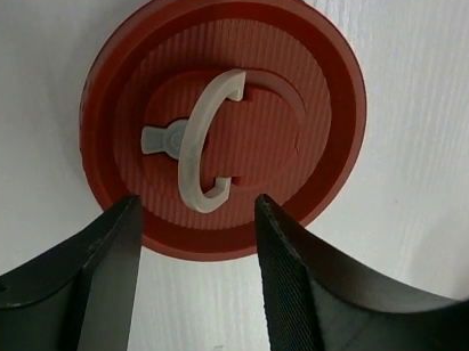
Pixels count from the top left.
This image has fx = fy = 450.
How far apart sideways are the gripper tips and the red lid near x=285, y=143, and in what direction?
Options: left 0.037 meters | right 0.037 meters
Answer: right 0.037 meters
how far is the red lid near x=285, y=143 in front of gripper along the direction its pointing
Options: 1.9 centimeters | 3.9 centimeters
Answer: 3.9 centimeters
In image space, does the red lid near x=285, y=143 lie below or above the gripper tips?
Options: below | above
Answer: above
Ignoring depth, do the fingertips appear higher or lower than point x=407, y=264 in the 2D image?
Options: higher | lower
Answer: higher
